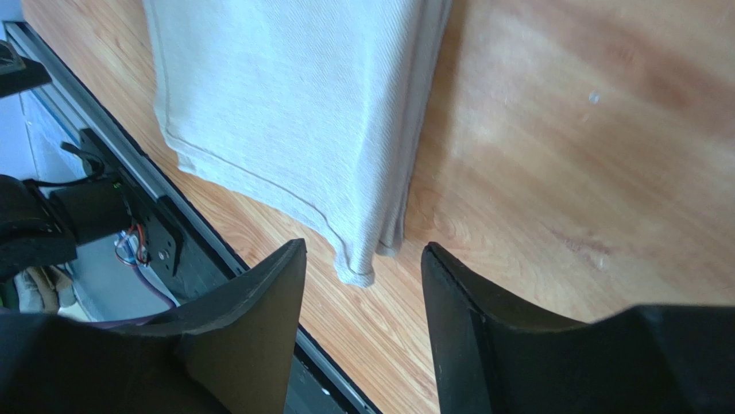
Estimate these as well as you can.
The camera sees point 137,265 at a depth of 0.45 m.
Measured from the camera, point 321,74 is 0.20 m away.
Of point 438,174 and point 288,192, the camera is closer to point 438,174.
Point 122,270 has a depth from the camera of 0.53 m.
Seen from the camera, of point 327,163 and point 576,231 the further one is point 327,163.
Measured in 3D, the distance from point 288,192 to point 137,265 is 0.31 m.
